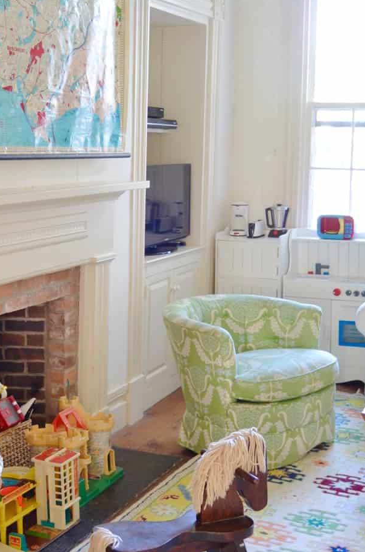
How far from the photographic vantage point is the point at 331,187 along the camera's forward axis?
17.6 ft

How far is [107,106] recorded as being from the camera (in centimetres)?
376

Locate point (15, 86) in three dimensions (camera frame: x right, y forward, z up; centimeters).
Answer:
(-62, 306, 70)

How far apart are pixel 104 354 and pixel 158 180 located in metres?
1.17

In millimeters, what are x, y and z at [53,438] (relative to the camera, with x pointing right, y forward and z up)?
(-504, 3297, -629)

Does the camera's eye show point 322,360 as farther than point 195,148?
No

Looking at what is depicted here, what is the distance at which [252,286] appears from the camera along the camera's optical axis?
511 cm

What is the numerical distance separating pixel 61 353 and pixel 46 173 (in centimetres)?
82

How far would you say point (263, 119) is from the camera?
5.42 metres

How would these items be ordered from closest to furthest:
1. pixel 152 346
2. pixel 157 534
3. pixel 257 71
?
1. pixel 157 534
2. pixel 152 346
3. pixel 257 71

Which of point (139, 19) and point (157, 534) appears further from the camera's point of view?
point (139, 19)

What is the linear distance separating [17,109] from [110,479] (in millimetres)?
1530

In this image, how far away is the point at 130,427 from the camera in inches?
166

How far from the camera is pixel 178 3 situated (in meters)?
4.43

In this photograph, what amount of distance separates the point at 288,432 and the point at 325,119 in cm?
236

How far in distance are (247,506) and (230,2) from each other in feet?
10.8

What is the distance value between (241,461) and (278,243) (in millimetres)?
2735

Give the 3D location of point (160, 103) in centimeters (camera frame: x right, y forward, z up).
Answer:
(-13, 504, 104)

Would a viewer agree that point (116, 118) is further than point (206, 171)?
No

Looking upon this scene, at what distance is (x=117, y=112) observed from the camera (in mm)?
3870

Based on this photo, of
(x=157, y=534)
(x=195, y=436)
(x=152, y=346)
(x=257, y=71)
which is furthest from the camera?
(x=257, y=71)

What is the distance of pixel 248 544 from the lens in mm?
3010

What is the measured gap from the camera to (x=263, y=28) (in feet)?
17.5
